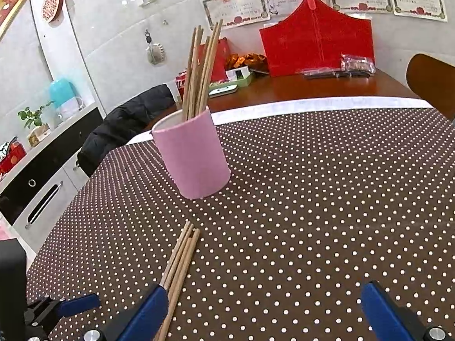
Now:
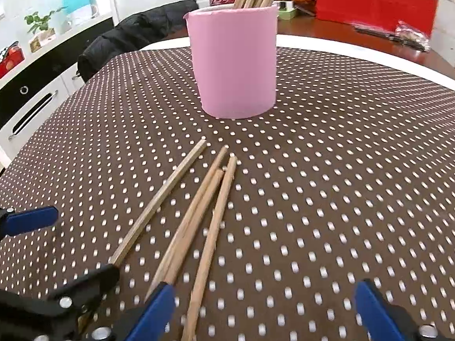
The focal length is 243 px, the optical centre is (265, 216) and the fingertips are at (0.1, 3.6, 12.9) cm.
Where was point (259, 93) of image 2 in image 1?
[214, 175]
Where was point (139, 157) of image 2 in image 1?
[145, 241]
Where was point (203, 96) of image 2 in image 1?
[178, 186]
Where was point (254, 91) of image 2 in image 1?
[210, 175]
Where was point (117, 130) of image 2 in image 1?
[124, 219]
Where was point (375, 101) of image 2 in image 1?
[324, 149]
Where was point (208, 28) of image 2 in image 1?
[167, 140]
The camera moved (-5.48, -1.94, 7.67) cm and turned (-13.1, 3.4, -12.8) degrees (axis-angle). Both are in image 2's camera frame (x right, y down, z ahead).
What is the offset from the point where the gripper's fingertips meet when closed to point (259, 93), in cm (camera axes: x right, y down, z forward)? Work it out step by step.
Match in image 1: (214, 175)
Lens distortion: significant, but it mostly cancels in the depth
Without the rotation = (214, 175) rotated by (13.1, -3.4, 12.8) degrees = (212, 101)
Disparity in x = 212 - 259 = -47 px
Pixels from centre = 212 - 265 = -53 px
Depth = (focal length × move right - pixels from centre × move ahead) / disparity = (243 × (-5.48) - (-53) × 7.67) / (-47) = (-1331.64 - (-406.51)) / (-47) = -925.13 / (-47) = 19.7 cm
Right of the camera ≈ -0.5 cm
Down from the camera ≈ -11.0 cm
Offset = (right, down, depth) - fingertips = (-0.5, -11.0, 19.7) - (0.1, 3.6, 12.9) = (-0.6, -14.6, 6.8) cm
Between the fingers? no
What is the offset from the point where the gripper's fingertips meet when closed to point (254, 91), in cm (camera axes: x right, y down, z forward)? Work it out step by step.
Match in image 1: (210, 175)
Lens distortion: significant, but it mostly cancels in the depth
Without the rotation = (210, 175) rotated by (13.1, -3.4, 12.8) degrees = (208, 99)
Disparity in x = 208 - 254 = -46 px
Pixels from centre = 208 - 265 = -57 px
Depth = (focal length × move right - pixels from centre × move ahead) / disparity = (243 × (-5.48) - (-57) × 7.67) / (-46) = (-1331.64 - (-437.19)) / (-46) = -894.45 / (-46) = 19.4 cm
Right of the camera ≈ -0.9 cm
Down from the camera ≈ -11.0 cm
Offset = (right, down, depth) - fingertips = (-0.9, -11.0, 19.4) - (0.1, 3.6, 12.9) = (-1.0, -14.6, 6.5) cm
Between the fingers? no
